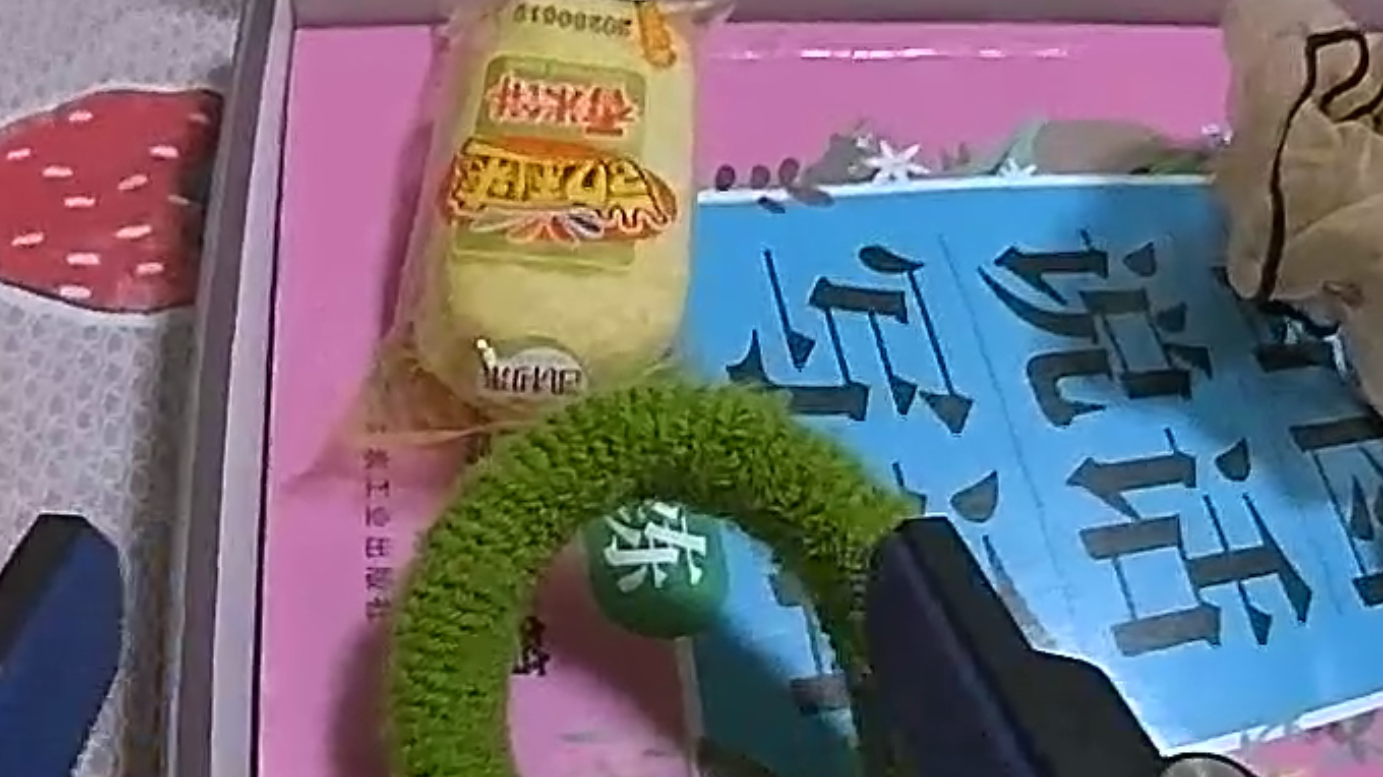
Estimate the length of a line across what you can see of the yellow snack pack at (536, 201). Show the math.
Actual span ~ 4.0 cm
Edges: (430, 186), (691, 225)
Span in pixels = sqrt((691 - 430)**2 + (225 - 186)**2) = 264 px
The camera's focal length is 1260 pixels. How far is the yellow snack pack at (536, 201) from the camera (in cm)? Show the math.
Distance = focal length * actual span / span in pixels = 1260 * 4.0 / 264 = 19.1 cm
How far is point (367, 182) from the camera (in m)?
0.219
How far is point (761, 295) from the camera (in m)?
0.208
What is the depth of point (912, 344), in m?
0.201
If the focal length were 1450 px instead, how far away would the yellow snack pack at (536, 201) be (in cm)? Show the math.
Distance = focal length * actual span / span in pixels = 1450 * 4.0 / 264 = 22.0 cm
